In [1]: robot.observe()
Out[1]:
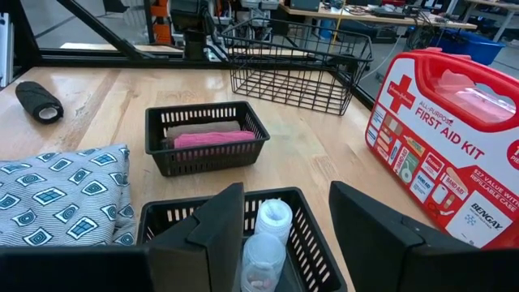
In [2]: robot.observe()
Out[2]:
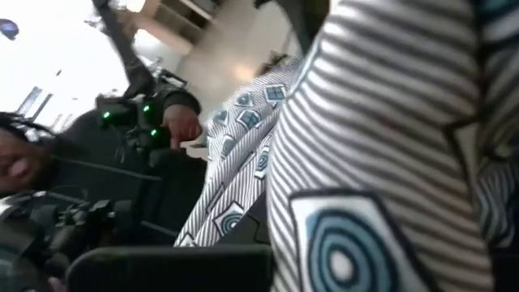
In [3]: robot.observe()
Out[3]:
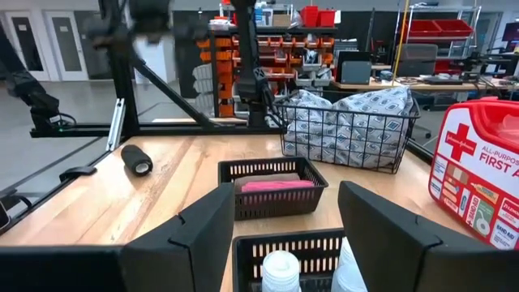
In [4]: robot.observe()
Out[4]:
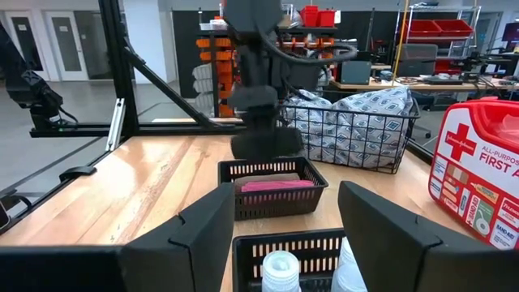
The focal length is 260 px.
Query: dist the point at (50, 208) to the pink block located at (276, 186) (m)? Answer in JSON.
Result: {"estimate_m": 0.364}
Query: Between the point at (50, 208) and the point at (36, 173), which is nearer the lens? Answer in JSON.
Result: {"estimate": "point at (50, 208)"}
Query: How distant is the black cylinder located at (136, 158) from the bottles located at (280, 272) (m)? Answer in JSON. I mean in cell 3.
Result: {"estimate_m": 0.407}
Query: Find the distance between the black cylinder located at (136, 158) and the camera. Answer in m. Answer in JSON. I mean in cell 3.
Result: {"estimate_m": 0.518}
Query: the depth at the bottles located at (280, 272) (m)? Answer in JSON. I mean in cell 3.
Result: {"estimate_m": 0.220}
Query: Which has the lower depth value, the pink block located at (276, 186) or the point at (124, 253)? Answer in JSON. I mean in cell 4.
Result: {"estimate": "point at (124, 253)"}
